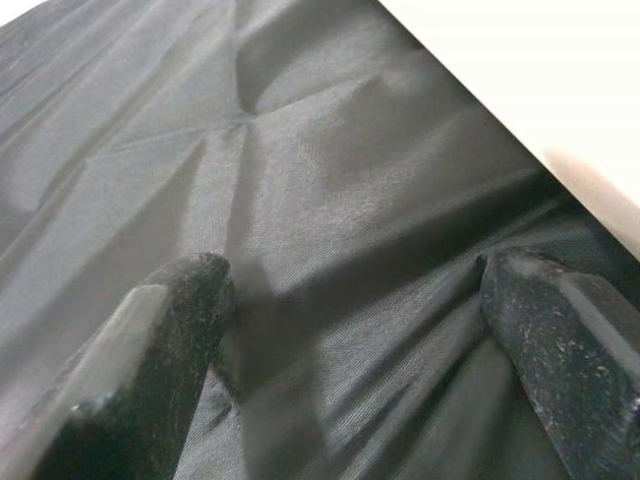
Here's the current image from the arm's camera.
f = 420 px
> camera to point [298, 172] distance pls
Tell me briefly.
Roughly 124 mm.
> Distance of point [118, 271] from the lens? Tell me briefly.
I'd say 126 mm.
> I need to know: is point [118, 105] over 120 mm from the camera? Reply YES or NO.
YES
> Seen from the camera, which is farther off, point [297, 324] or point [421, 71]? Tell me briefly.
The farther one is point [421, 71].
> Tell me how far into the scene point [73, 276] sits, measured from the camera. Tell me briefly.
Depth: 129 mm.
> Measure point [421, 71] to point [298, 172], straight line. Tell me briefly.
Somewhere around 53 mm.
